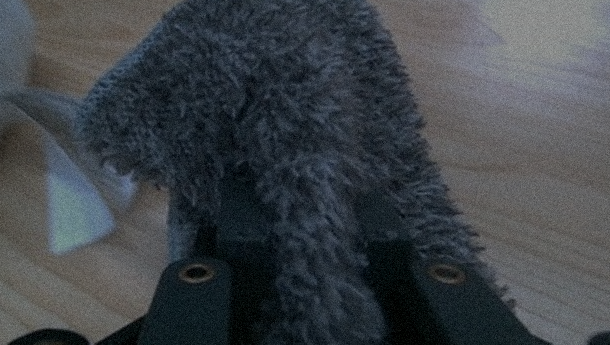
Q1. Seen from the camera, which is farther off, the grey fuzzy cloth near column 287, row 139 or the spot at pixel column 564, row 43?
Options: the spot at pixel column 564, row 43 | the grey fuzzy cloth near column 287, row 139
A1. the spot at pixel column 564, row 43

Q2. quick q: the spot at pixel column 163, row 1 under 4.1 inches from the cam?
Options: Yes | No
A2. No

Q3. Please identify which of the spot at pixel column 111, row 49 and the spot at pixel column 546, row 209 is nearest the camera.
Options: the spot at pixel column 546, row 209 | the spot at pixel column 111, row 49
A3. the spot at pixel column 546, row 209

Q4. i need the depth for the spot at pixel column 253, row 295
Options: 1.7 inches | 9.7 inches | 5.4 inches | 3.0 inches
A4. 3.0 inches

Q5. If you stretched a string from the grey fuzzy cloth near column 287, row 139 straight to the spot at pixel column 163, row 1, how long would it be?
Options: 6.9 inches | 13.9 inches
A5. 6.9 inches

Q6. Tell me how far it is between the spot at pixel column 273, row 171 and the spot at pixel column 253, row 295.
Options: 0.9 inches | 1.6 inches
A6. 0.9 inches

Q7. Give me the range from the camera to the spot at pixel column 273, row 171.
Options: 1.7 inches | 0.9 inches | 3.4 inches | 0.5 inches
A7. 3.4 inches

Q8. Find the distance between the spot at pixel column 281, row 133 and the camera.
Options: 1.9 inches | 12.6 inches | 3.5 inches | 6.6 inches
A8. 3.5 inches

